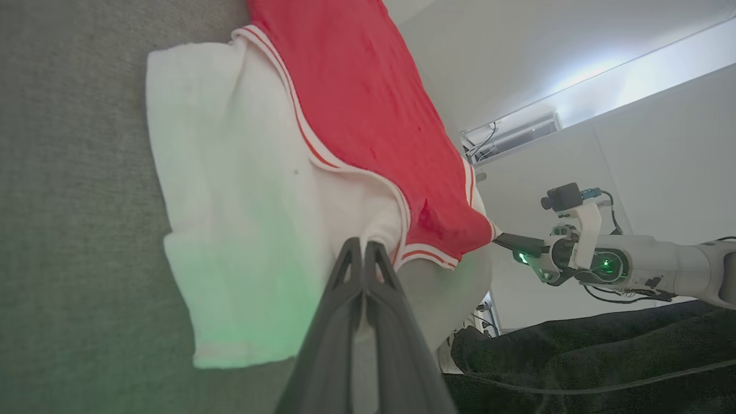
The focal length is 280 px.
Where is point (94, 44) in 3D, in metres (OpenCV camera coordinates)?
(-0.104, -0.058, 0.102)

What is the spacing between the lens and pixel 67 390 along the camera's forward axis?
79 mm

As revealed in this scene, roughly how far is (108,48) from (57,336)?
105 millimetres

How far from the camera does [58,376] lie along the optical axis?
78 mm

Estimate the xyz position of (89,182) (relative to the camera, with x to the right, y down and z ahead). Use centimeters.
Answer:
(-9.5, -0.5, 9.3)

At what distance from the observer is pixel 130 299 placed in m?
0.097

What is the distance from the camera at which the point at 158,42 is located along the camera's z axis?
0.411 feet

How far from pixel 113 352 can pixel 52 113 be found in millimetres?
82

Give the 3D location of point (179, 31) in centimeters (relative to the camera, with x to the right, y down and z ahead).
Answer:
(-9.3, -8.3, 13.7)

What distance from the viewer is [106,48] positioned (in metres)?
0.105

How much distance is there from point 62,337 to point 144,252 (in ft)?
0.108

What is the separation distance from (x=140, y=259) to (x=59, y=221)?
1.04 inches

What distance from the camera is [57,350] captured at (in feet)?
0.260

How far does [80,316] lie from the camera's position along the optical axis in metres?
0.085

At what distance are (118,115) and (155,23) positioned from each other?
2.13 inches

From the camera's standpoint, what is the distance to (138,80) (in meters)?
0.114

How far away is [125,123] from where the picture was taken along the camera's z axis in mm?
106
